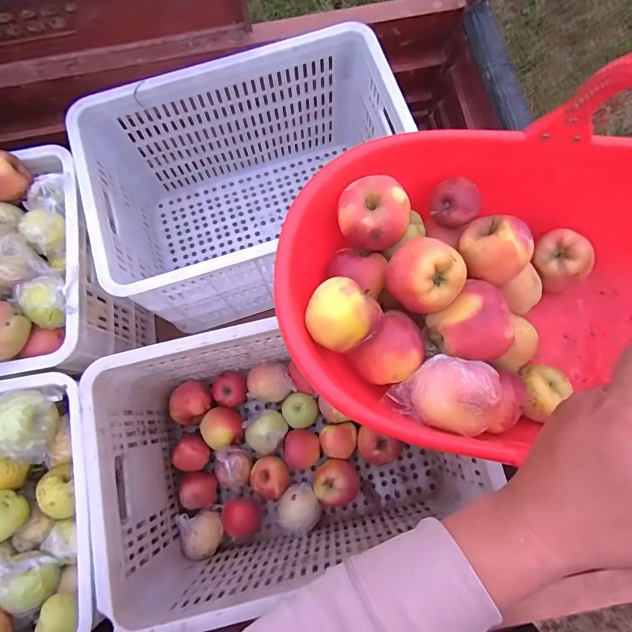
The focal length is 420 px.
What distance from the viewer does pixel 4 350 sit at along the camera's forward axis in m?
0.556

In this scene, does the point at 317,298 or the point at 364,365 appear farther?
the point at 364,365

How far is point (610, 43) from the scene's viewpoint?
58.52 inches

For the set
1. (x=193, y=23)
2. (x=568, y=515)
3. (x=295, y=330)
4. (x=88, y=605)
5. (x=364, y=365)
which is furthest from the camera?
(x=193, y=23)

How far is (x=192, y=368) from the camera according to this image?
28.29 inches

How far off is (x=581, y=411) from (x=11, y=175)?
0.752m

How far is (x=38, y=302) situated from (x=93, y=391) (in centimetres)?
14.9

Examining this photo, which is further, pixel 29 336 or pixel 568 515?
pixel 29 336

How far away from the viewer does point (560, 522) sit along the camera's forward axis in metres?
0.228

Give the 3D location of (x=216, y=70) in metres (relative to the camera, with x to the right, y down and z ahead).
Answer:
(-0.163, -0.403, 0.684)

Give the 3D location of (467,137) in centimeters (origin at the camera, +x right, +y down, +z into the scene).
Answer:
(15.9, -18.8, 43.9)

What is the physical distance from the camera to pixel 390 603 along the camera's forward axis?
236mm

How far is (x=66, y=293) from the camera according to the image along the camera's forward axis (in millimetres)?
590

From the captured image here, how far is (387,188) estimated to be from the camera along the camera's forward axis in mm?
415

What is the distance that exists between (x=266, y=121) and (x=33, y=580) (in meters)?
0.815

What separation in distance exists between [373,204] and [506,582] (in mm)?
325

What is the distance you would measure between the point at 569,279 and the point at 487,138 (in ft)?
0.659

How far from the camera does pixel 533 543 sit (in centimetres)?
23.1

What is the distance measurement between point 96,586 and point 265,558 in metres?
0.245

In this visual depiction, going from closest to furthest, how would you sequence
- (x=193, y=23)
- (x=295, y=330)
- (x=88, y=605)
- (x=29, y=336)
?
(x=295, y=330) → (x=88, y=605) → (x=29, y=336) → (x=193, y=23)

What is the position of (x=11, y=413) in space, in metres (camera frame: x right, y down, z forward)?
(-0.390, 0.125, 0.534)

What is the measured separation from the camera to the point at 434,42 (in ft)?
2.710

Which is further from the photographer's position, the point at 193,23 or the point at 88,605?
the point at 193,23
